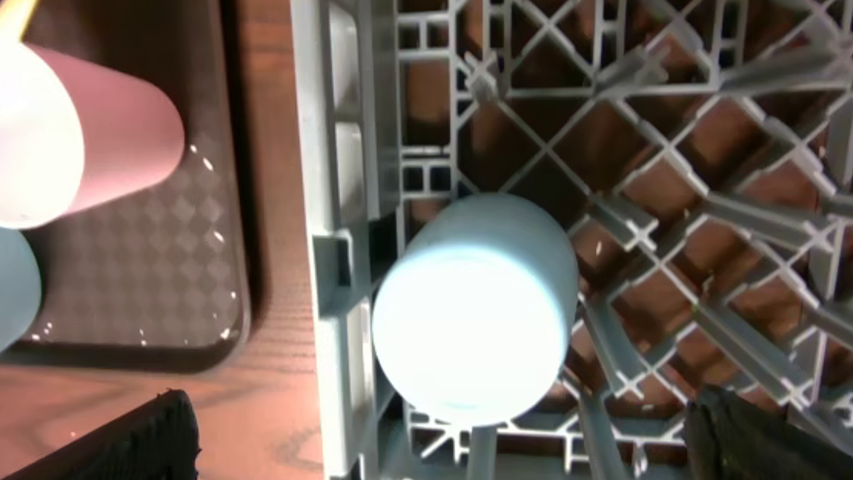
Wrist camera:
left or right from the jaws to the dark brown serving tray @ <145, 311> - Left.
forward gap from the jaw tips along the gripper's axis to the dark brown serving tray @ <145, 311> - 18.8 cm.
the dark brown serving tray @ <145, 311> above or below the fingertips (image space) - Above.
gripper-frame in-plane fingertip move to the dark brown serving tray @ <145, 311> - 17.8 cm to the left and 9.1 cm down.
